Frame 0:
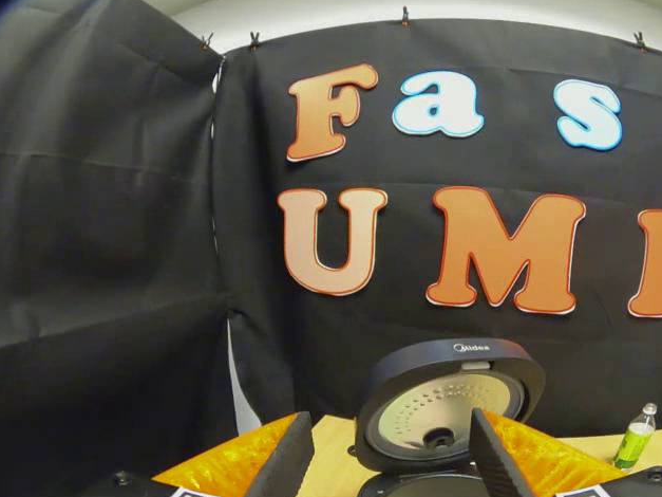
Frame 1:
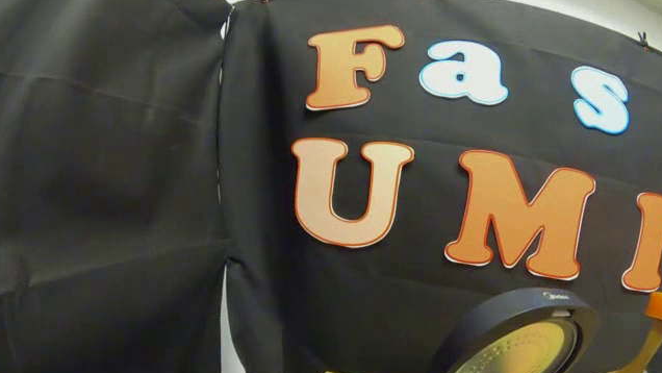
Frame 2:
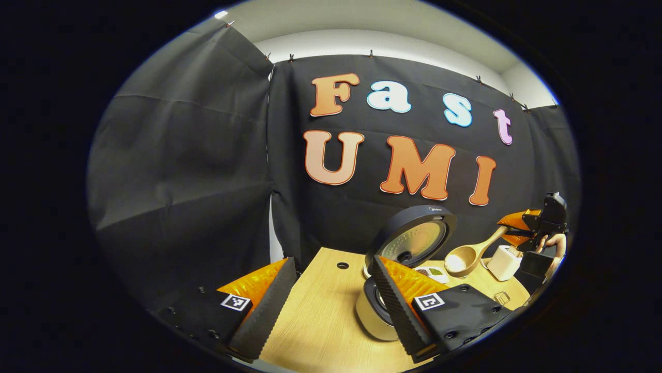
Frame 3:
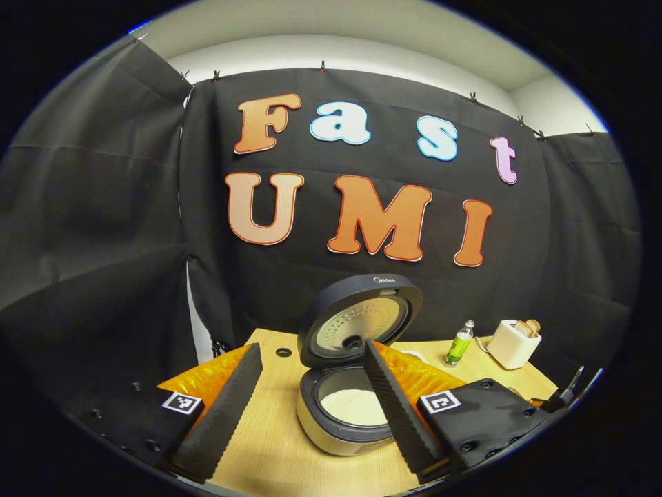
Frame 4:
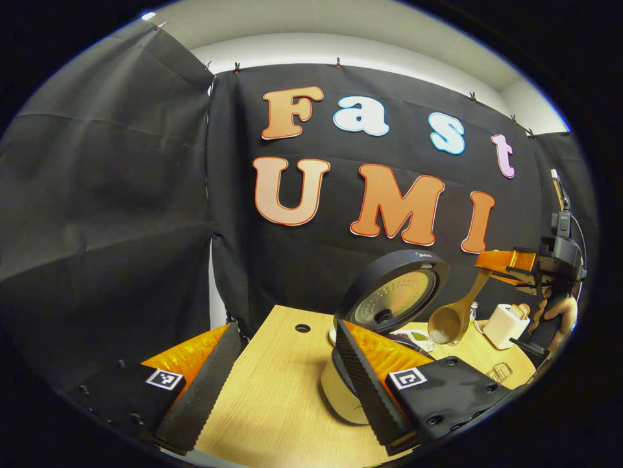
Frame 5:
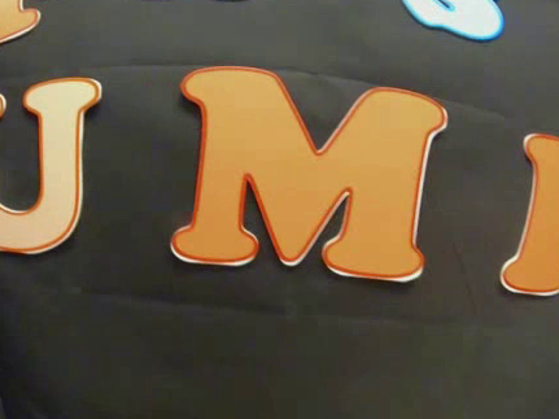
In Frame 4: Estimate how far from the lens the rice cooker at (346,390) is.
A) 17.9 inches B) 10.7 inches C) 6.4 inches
B

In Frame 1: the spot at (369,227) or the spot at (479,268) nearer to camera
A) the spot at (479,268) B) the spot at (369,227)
A

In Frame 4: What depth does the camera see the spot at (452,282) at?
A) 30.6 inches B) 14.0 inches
A

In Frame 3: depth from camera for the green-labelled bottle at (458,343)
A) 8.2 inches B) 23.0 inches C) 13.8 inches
B

